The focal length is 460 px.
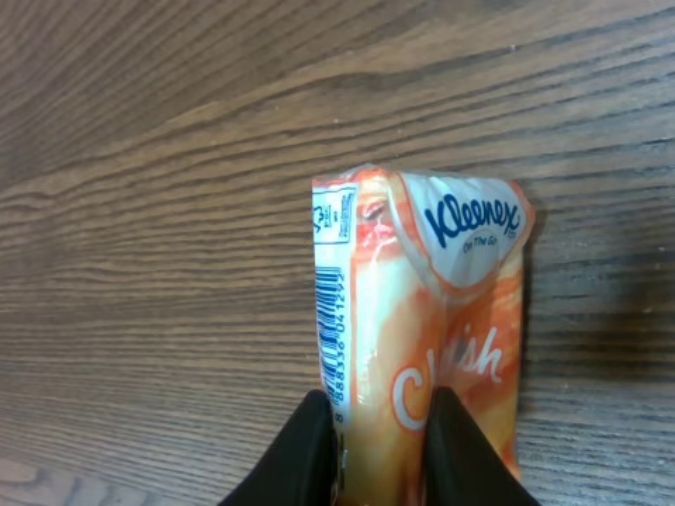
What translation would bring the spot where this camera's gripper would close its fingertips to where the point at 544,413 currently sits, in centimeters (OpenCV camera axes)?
(5.0, 1.0, 2.4)

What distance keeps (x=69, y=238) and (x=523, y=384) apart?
0.23m

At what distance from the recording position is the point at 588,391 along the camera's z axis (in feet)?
0.37

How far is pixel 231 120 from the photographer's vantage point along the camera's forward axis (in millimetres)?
176

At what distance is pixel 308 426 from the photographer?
0.253 feet

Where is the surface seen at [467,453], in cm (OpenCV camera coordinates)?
(2.0, 3.0, 6.7)

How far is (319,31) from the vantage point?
152 millimetres

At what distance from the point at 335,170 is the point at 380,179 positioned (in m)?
0.08

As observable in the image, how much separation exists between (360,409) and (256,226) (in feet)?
0.36

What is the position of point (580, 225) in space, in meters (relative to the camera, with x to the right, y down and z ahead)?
(0.062, -0.007, 0.112)

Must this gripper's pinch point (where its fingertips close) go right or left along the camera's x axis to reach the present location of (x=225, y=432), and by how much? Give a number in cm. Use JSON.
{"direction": "left", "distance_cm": 5.1}

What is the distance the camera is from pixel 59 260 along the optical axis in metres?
0.25

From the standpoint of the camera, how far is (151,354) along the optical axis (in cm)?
21.1

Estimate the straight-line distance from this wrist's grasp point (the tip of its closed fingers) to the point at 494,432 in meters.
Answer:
0.04

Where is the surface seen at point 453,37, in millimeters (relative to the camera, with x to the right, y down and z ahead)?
(33, -61, 127)

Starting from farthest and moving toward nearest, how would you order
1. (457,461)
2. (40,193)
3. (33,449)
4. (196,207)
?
(33,449) > (40,193) > (196,207) > (457,461)

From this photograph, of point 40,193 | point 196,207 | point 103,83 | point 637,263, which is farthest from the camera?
point 40,193

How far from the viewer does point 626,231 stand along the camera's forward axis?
0.348 ft

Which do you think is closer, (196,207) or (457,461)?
(457,461)

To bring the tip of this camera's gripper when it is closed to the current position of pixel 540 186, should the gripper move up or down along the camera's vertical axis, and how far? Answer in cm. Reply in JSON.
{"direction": "up", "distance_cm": 5.2}

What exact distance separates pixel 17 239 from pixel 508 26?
11.00 inches

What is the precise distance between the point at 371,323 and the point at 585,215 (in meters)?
0.07

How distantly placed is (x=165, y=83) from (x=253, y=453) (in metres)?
0.15

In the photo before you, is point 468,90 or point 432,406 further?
point 468,90

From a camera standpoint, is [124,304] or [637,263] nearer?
[637,263]

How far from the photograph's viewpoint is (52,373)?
260mm

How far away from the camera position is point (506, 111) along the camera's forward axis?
0.12m
